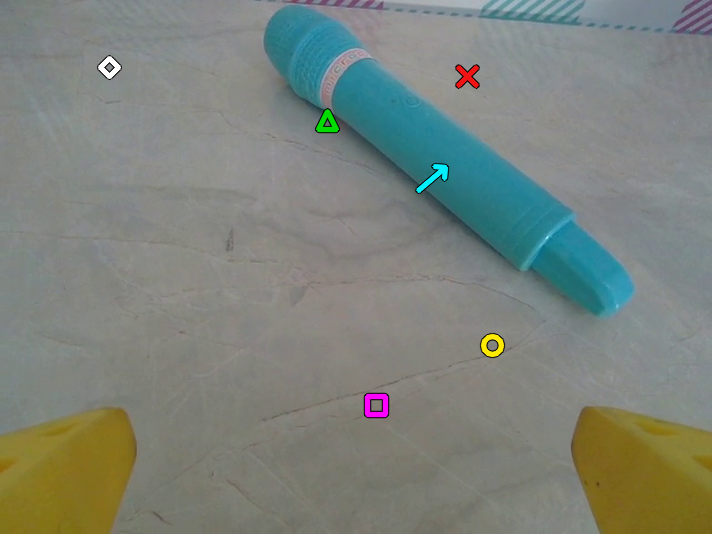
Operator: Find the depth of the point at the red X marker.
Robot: 29.9 cm
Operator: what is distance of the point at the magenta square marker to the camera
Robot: 15.4 cm
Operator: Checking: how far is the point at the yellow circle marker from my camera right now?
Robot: 17.1 cm
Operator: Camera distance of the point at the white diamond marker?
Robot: 27.9 cm
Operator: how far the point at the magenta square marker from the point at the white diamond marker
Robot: 27.3 cm
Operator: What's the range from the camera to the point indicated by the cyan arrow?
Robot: 19.7 cm
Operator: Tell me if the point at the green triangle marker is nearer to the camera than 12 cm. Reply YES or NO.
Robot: NO
